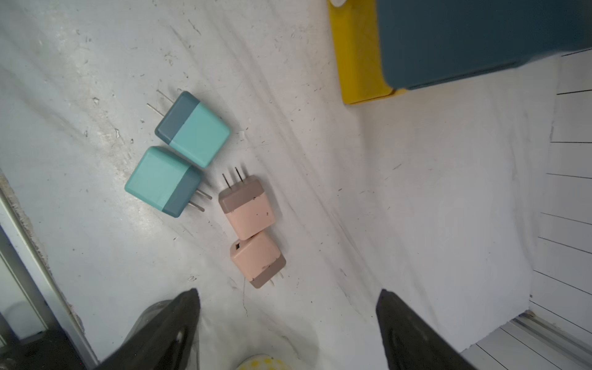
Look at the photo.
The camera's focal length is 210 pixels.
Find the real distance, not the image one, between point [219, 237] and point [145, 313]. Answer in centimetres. about 9.7 cm
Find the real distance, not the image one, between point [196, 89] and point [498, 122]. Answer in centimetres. about 42.7 cm
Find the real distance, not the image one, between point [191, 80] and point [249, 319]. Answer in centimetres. about 24.6 cm
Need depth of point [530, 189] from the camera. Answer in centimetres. about 37.6 cm
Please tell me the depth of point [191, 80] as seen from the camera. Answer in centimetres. about 18.3 cm
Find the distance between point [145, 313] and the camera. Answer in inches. about 8.0 in
